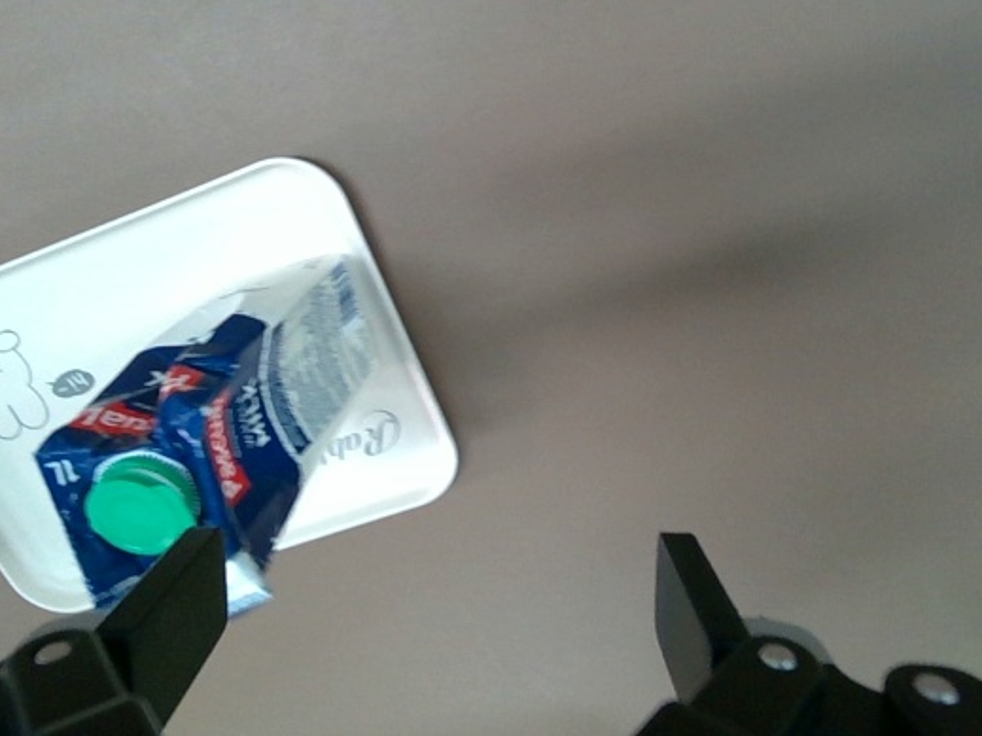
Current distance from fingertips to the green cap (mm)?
118 mm.
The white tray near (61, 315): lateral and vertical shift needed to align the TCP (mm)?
235 mm left and 13 mm up.
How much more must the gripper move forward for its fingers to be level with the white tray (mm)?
256 mm.
